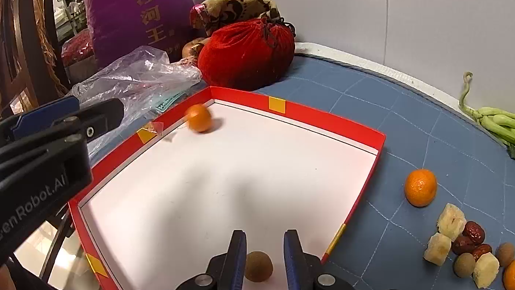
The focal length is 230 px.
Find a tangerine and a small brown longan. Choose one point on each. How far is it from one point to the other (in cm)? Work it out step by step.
Tangerine: pixel (199, 117), depth ≈ 26.9 cm
Small brown longan: pixel (259, 266), depth ≈ 14.5 cm
Difference across the image ≈ 15.5 cm
Depth difference = 26.9 − 14.5 = 12.4 cm
Total distance = √(difference across the image² + depth difference²) = √(15.5² + 12.4²) = 19.8 cm
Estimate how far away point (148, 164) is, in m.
0.25
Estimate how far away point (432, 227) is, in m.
0.16
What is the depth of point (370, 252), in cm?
15.9
